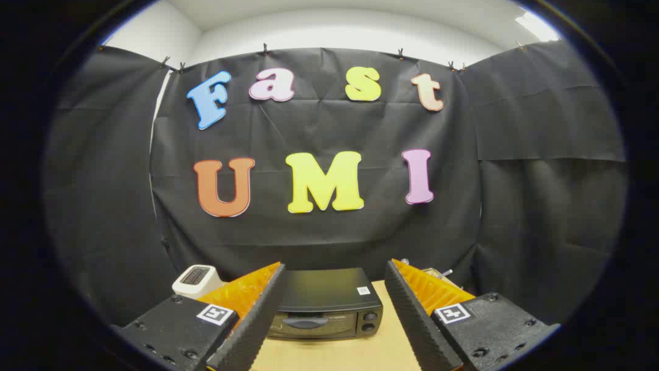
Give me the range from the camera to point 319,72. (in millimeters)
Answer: 882 mm
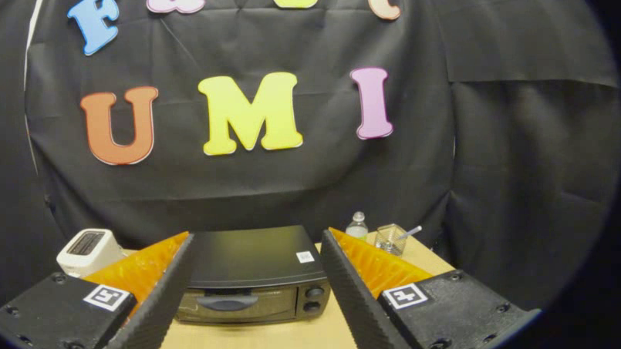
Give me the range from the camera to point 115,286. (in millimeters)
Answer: 67 mm
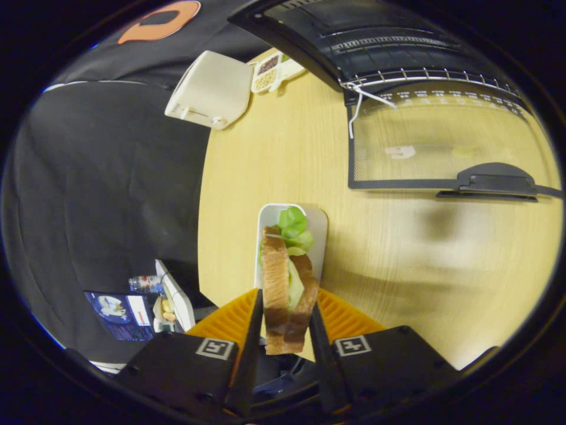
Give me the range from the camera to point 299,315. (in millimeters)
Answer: 101 mm
